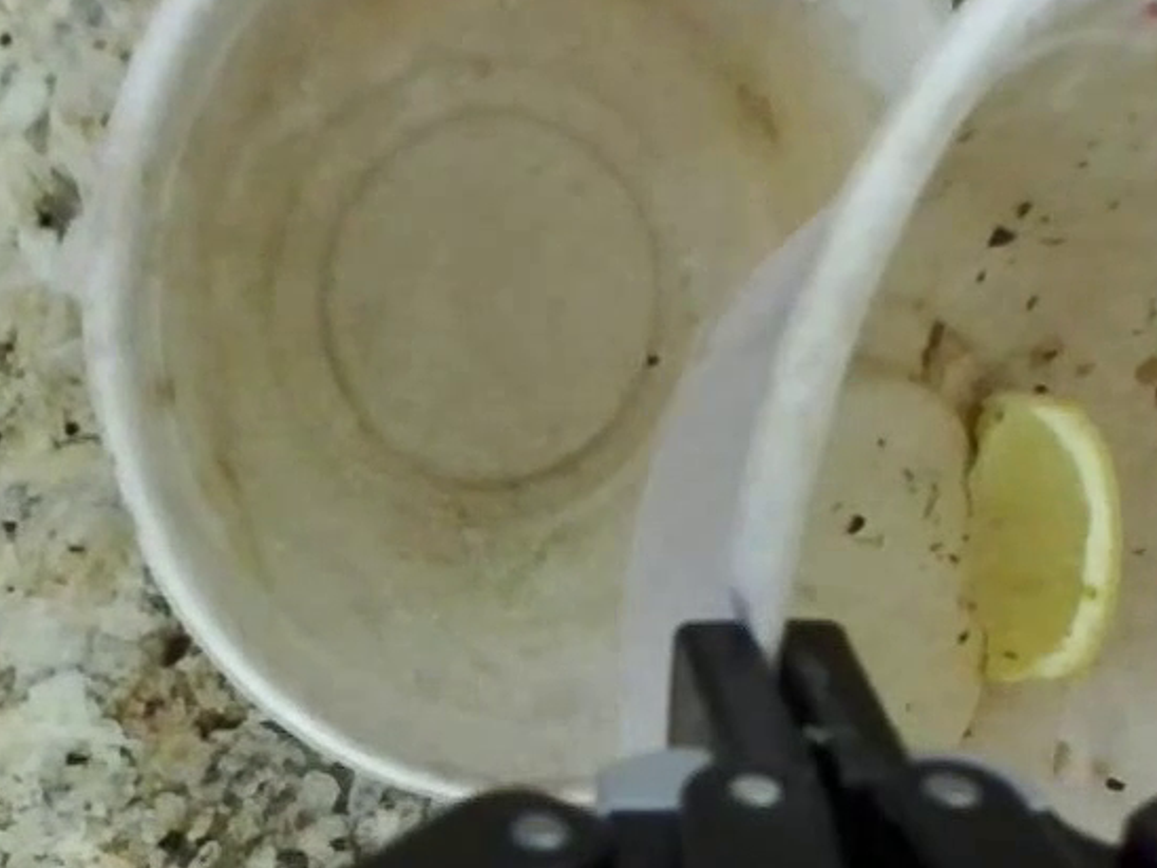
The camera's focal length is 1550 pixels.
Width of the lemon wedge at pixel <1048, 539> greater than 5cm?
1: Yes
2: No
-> 2
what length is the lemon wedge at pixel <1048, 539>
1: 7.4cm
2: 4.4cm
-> 2
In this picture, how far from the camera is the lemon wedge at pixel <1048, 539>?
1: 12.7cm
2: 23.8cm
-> 2
